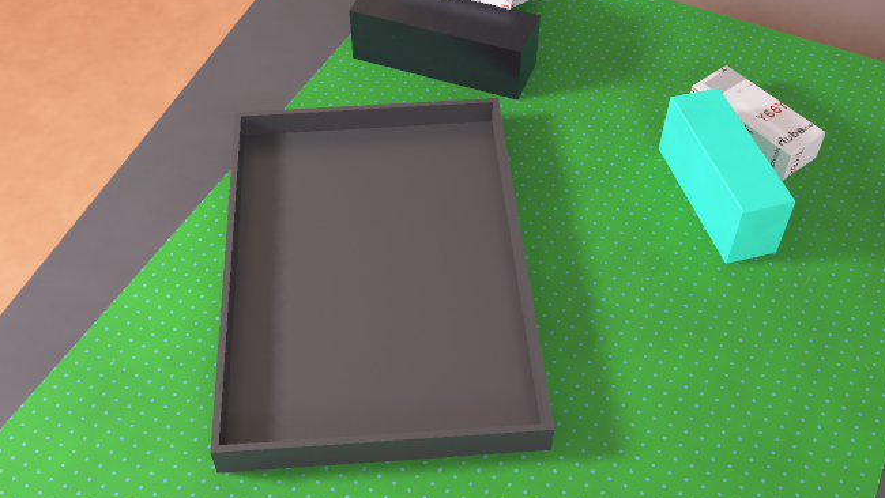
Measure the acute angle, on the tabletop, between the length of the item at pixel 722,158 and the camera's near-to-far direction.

16 deg

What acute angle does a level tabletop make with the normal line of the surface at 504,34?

90 deg

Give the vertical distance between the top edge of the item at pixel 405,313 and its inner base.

1.6 cm

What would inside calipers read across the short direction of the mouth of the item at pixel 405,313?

15.2 cm

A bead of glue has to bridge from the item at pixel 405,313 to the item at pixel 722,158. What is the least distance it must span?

9.5 cm

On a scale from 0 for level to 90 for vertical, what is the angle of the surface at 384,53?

90 deg

